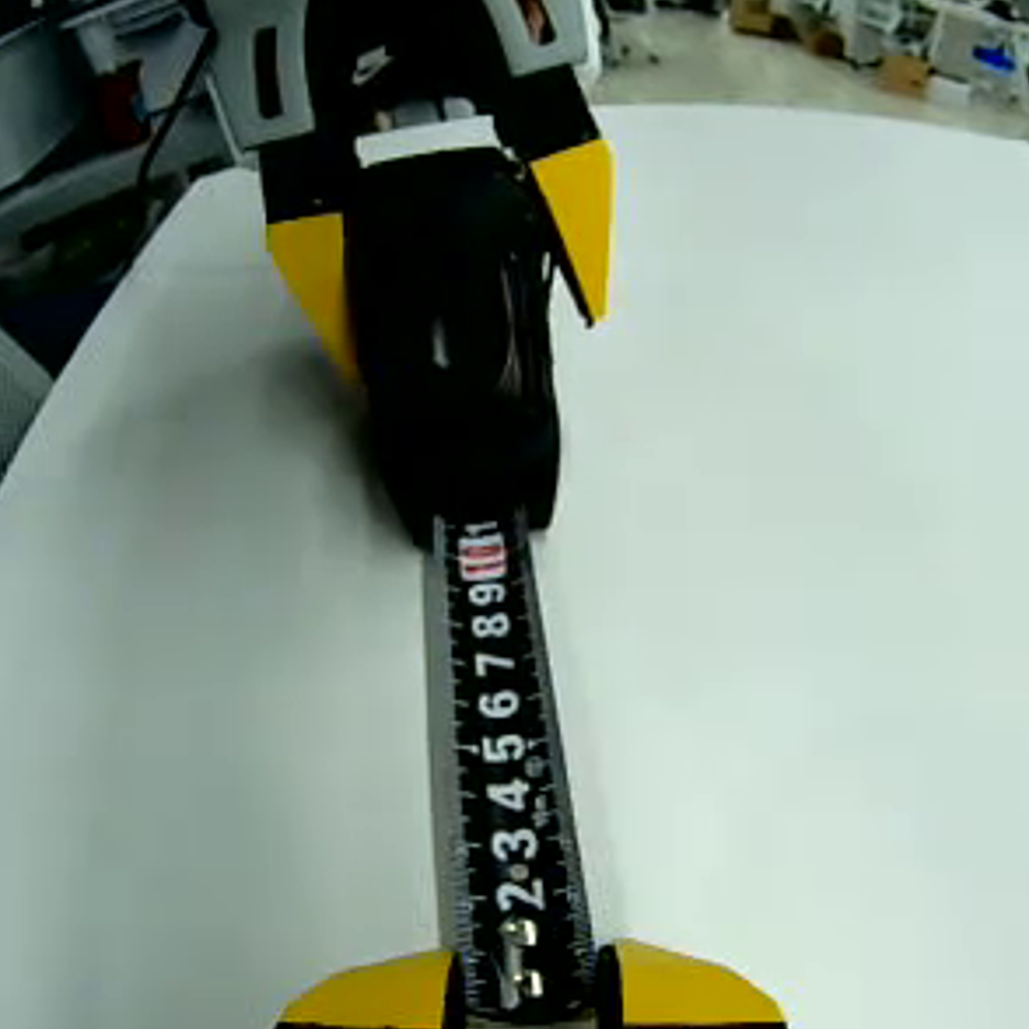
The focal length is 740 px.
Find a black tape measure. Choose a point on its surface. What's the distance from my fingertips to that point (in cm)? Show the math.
Where the fingertips would meet: pixel (558, 916), depth ~ 12.5 cm
Black tape measure: pixel (519, 932), depth ~ 11.5 cm
Ahead = object depth - fingertip depth = 11.5 - 12.5 = -1.0 cm
Right of the fingertips ~ -0.7 cm
Down from the fingertips ~ -0.2 cm
Distance = sqrt(ahead**2 + right**2 + down**2) = sqrt((-1.0)**2 + (-0.7)**2 + (-0.2)**2) = 1.2 cm
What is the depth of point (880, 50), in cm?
290.7
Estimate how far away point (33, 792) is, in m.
0.146
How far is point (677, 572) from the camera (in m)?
0.178
